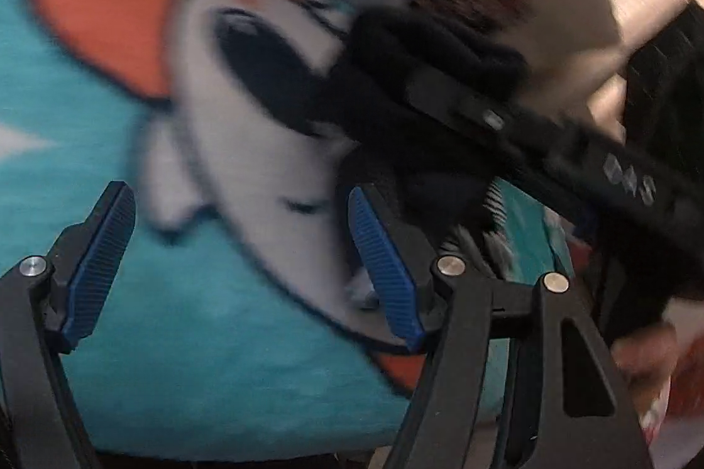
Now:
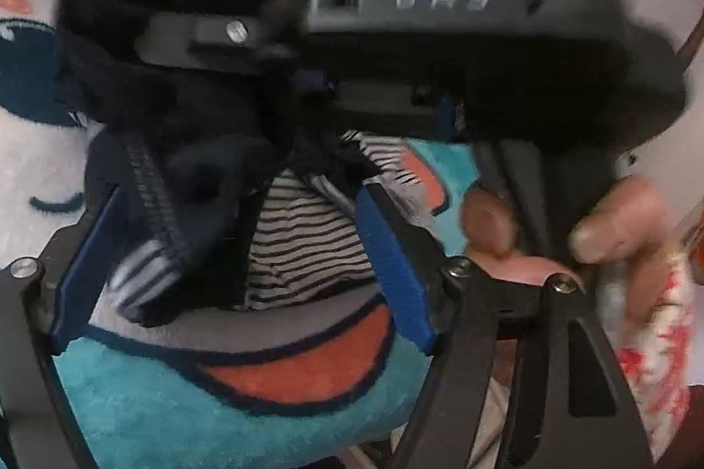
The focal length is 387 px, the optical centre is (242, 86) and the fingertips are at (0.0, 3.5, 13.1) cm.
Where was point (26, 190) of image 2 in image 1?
[281, 189]
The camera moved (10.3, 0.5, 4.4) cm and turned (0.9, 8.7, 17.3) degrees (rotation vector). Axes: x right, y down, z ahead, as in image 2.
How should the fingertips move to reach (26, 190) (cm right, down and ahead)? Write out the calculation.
Same point in image 1: (281, 189)
Lens distortion: too large to triangulate
Depth ≈ 15.0 cm
Right of the camera ≈ -9.7 cm
Down from the camera ≈ 4.7 cm
Offset = (right, down, depth) - fingertips = (-9.7, 4.7, 15.0) - (0.0, 3.5, 13.1) = (-9.7, 1.2, 1.9) cm
Would the fingertips close on that exact spot? no
